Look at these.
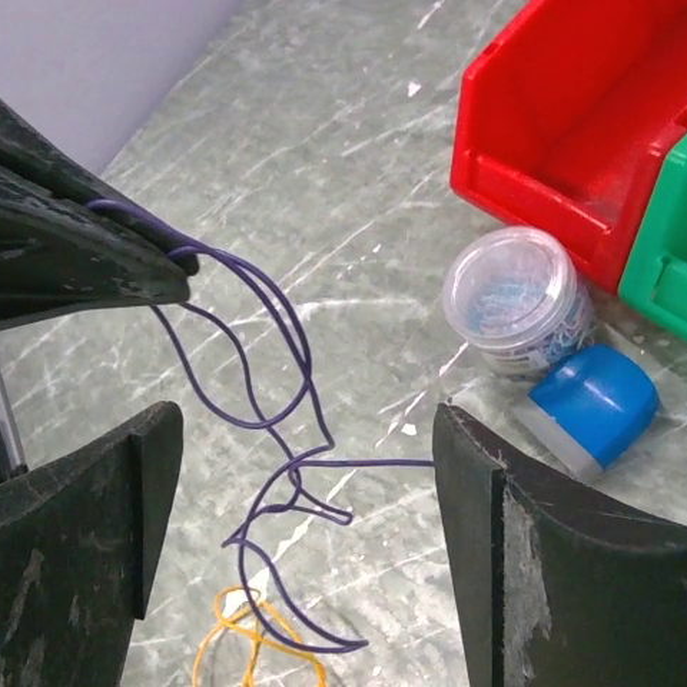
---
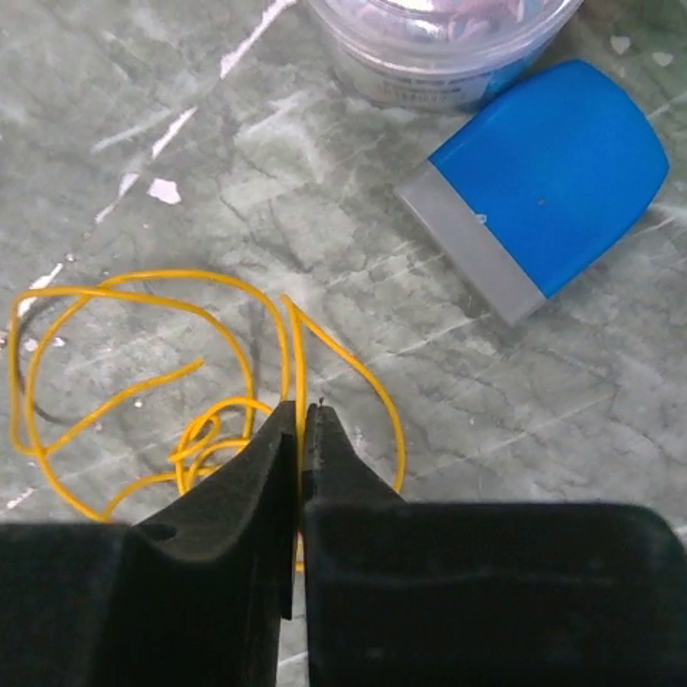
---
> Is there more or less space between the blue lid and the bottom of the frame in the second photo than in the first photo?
more
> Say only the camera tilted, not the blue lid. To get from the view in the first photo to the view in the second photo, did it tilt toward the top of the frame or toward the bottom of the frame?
toward the bottom of the frame
